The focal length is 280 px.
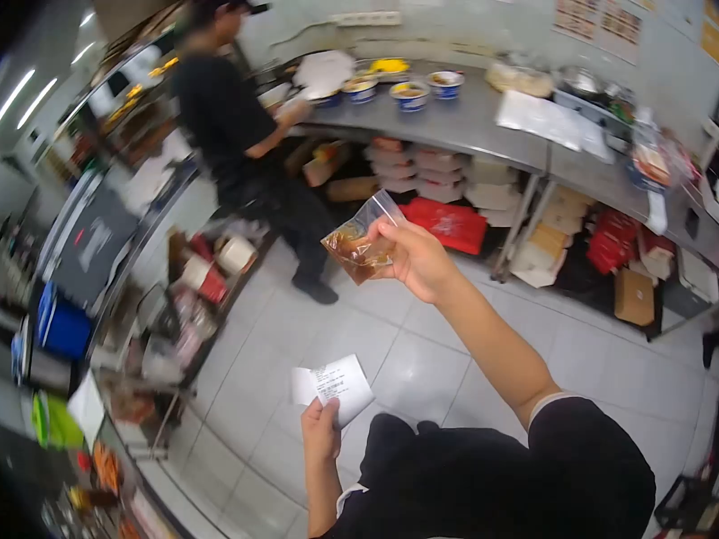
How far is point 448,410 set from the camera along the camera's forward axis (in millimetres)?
1147

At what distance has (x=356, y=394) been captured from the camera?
379mm

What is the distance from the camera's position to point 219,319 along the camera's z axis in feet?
4.982

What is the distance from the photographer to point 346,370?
0.390 m

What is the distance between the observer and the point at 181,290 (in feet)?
4.801

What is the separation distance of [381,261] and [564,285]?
1.390 meters

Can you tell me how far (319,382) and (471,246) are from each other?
1204 millimetres

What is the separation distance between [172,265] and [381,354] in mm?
1408

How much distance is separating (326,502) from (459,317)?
339mm

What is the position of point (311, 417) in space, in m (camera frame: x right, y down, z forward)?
(-0.075, 0.219, 0.364)

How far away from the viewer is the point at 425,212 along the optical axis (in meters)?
1.474

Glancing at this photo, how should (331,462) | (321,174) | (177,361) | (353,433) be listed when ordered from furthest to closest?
(321,174)
(177,361)
(353,433)
(331,462)

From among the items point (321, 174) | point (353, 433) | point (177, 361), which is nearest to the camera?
point (353, 433)

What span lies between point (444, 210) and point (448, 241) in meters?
0.176

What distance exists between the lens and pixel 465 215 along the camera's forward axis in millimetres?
1421

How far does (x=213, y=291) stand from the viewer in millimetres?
1514

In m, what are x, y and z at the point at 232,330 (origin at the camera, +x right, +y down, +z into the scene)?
(-0.776, 0.364, 1.529)

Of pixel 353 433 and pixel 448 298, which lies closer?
pixel 448 298

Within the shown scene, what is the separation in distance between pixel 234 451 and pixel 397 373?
3.471 ft

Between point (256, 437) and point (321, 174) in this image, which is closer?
point (256, 437)

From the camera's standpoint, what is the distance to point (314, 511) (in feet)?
0.956

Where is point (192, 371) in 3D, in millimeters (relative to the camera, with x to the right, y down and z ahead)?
(-1012, 602, 1359)
